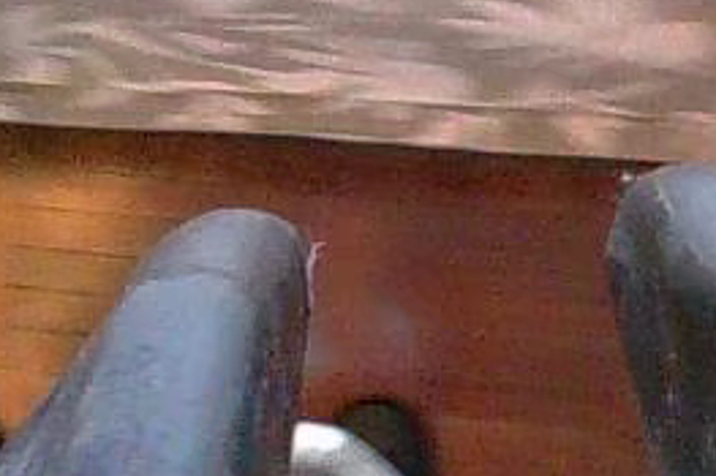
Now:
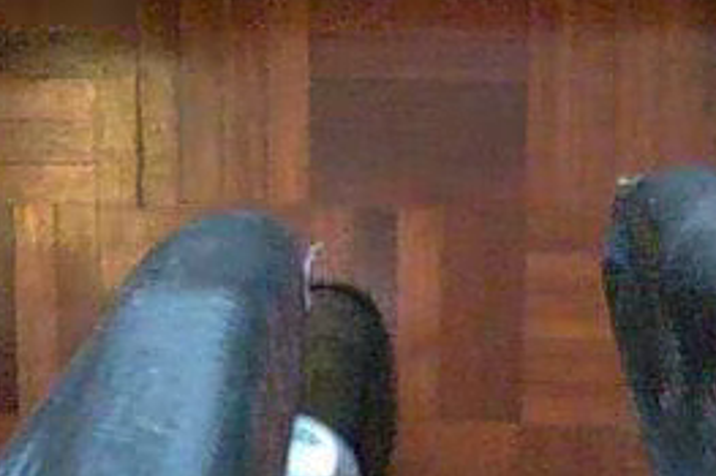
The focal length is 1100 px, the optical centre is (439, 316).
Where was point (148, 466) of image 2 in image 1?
on the gripper
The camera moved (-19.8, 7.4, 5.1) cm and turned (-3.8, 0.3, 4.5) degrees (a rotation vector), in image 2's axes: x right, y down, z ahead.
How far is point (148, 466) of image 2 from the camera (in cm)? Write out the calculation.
Same point in image 1: it moves with the camera, so can't triangulate
Depth by eye ≈ 6.0 cm
